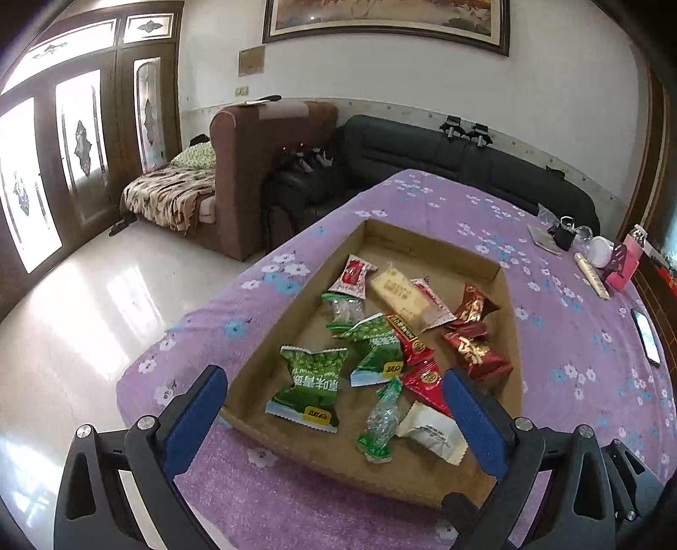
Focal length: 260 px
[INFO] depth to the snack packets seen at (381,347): 18.9cm
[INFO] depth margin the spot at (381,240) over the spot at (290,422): 18.3cm
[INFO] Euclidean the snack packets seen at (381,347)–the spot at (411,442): 7.9cm
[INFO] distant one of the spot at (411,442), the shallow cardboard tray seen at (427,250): the shallow cardboard tray seen at (427,250)
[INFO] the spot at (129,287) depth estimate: 131.4cm
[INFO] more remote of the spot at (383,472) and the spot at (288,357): the spot at (288,357)
